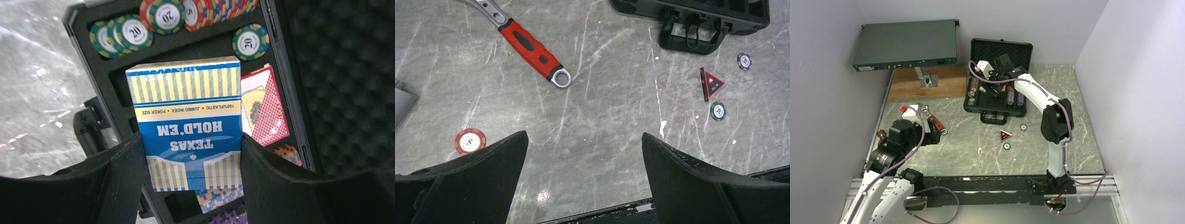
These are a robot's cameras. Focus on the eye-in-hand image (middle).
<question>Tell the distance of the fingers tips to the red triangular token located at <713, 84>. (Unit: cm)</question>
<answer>37.1 centimetres.</answer>
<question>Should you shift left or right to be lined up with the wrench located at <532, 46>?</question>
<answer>Left.</answer>
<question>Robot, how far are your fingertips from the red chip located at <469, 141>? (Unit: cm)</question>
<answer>22.0 centimetres.</answer>
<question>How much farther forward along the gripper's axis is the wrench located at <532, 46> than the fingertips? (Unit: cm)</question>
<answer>19.2 centimetres.</answer>
